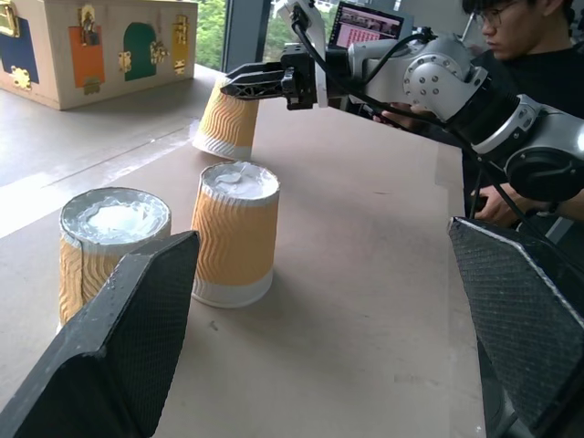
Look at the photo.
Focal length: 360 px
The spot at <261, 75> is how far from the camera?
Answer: 14.3 in
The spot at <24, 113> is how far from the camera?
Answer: 16.8 in
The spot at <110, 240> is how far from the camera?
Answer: 6.8 in
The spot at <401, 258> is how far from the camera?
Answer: 13.6 in
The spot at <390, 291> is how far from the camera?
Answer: 12.0 in
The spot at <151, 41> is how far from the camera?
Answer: 21.4 in
